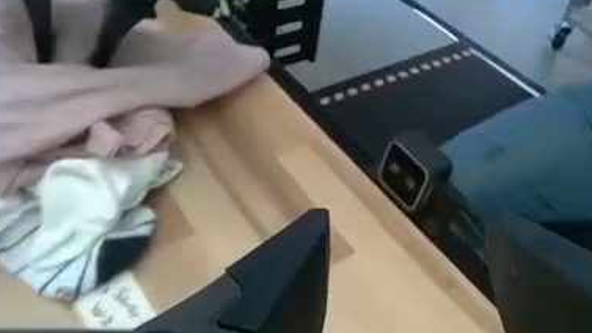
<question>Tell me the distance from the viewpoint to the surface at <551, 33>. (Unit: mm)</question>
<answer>2203</answer>
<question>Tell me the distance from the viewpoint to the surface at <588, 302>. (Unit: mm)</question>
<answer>62</answer>
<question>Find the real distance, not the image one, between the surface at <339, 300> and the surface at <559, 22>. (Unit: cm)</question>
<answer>233.9</answer>
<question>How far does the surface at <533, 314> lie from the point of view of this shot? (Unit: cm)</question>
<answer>7.9</answer>
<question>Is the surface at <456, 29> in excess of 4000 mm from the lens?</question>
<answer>No</answer>
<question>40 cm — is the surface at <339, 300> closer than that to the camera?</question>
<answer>Yes</answer>
